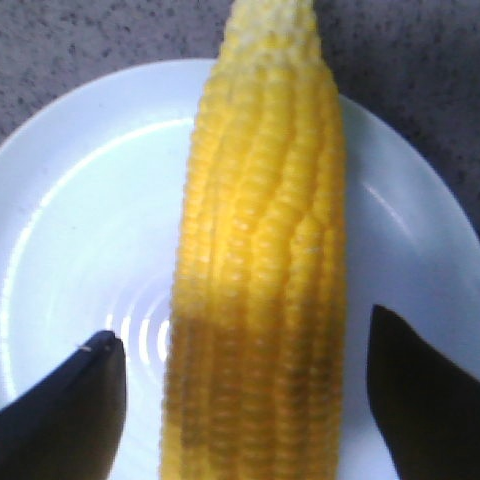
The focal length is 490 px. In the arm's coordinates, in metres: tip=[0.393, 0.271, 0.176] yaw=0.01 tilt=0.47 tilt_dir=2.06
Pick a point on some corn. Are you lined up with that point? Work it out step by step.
Corn: pixel (253, 400)
Where the gripper would land: (254, 361)
Gap right in the picture ≈ -0.001 m
Gap up in the picture ≈ -0.009 m
Picture right, in the arm's axes = (cos(yaw), sin(yaw)) = (cos(0.01), sin(0.01)) = (1.000, 0.010)
Picture up, in the arm's axes = (-sin(yaw), cos(yaw)) = (-0.010, 1.000)
Move = gap right * picture right + gap up * picture up = -0.001 * (1.000, 0.010) + (-0.009) * (-0.010, 1.000) = (-0.001, -0.009) m
New position = tip + move = (0.393, 0.271) + (-0.001, -0.009) = (0.392, 0.262) m
Distance to move = sqrt((-0.001)^2 + (-0.009)^2) = 0.009 m
Lined up (within 0.02 m)? 0.009 < 0.02, so yes
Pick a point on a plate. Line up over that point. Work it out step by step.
Plate: pixel (57, 255)
Where the gripper would land: (254, 361)
Gap right in the picture ≈ -0.082 m
Gap up in the picture ≈ 0.028 m
Picture right, in the arm's axes = (cos(yaw), sin(yaw)) = (cos(0.01), sin(0.01)) = (1.000, 0.010)
Picture up, in the arm's axes = (-sin(yaw), cos(yaw)) = (-0.010, 1.000)
Move = gap right * picture right + gap up * picture up = -0.082 * (1.000, 0.010) + 0.028 * (-0.010, 1.000) = (-0.082, 0.027) m
New position = tip + move = (0.393, 0.271) + (-0.082, 0.027) = (0.311, 0.298) m
Distance to move = sqrt((-0.082)^2 + 0.027^2) = 0.086 m
Lined up to begin with (within 0.02 m)? 0.086 >= 0.02, so no
